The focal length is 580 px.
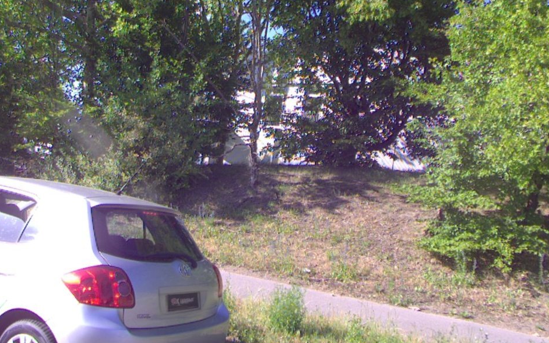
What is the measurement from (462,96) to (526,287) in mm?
3404

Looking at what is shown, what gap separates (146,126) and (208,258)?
10.0 m

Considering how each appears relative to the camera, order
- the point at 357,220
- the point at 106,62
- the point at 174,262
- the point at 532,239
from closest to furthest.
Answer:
1. the point at 174,262
2. the point at 532,239
3. the point at 357,220
4. the point at 106,62

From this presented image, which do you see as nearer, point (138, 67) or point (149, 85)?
point (149, 85)

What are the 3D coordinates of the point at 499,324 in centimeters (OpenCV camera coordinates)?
(314, 209, 838)

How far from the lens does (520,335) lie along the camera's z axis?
312 inches

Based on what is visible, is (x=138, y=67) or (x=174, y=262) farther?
(x=138, y=67)

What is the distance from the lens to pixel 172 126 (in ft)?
47.1

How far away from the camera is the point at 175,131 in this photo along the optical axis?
14.6 metres

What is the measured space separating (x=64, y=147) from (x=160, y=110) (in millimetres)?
2658

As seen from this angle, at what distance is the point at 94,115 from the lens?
14193 millimetres

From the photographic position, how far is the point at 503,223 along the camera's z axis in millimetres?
10406

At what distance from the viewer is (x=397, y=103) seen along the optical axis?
46.4 feet

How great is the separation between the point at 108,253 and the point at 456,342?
4152 mm

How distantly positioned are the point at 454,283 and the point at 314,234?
124 inches

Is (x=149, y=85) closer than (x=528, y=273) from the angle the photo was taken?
No

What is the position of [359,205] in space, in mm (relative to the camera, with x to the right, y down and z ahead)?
(1869, 753, 13067)

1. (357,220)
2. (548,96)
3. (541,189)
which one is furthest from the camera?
(357,220)

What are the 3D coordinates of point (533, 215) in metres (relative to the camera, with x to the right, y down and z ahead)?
(4.74, 0.81, 11.16)

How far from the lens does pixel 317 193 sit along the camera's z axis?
45.7 feet

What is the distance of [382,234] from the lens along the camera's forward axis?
11.7 metres

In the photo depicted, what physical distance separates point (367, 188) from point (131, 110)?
6.28 metres

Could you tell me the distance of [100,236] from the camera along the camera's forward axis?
3640 millimetres
